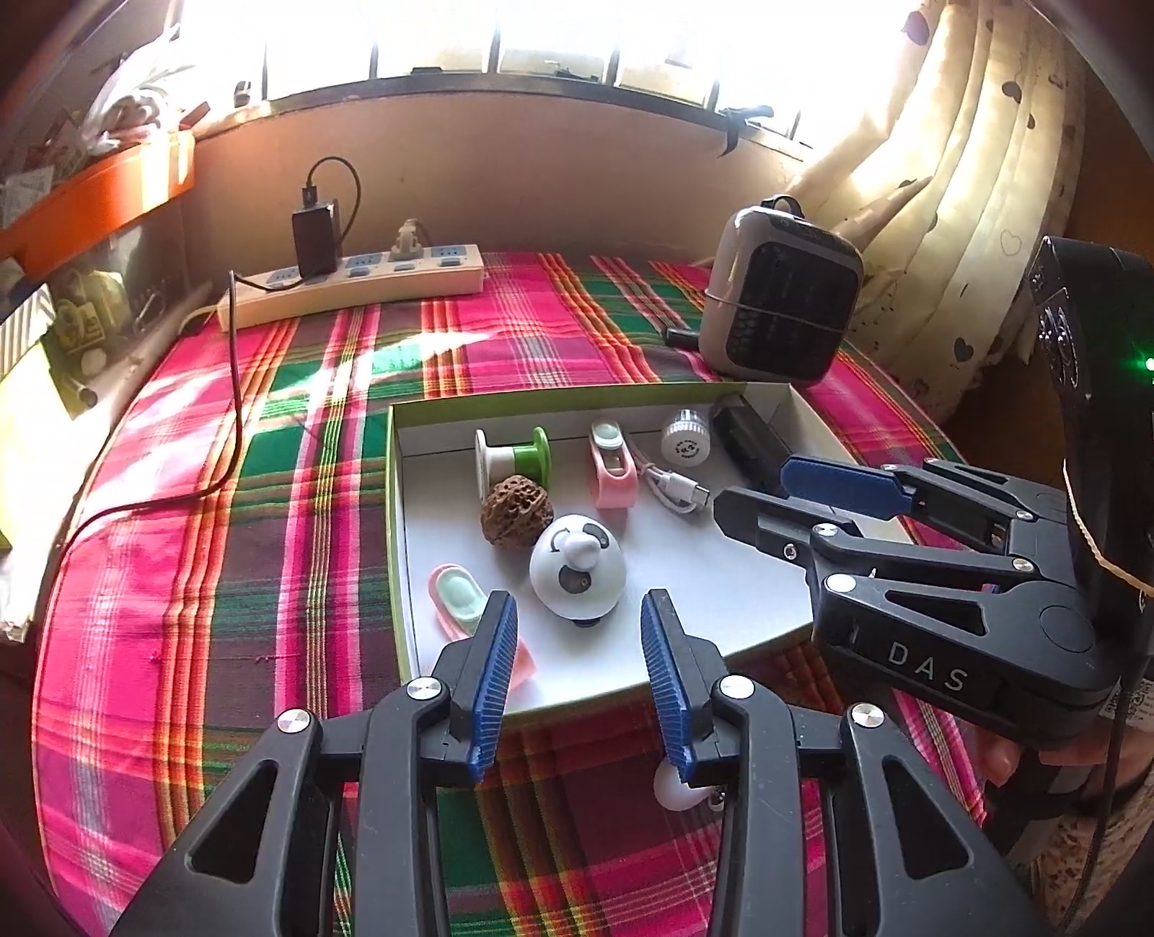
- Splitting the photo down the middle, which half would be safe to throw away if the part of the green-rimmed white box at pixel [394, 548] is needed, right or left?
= right
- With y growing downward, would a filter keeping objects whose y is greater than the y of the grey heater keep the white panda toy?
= yes
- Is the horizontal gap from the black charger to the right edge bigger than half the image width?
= yes
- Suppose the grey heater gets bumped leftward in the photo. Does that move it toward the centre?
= yes
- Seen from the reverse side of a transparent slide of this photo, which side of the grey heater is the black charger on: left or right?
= right
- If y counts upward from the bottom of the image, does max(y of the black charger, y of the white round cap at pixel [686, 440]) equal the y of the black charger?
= yes
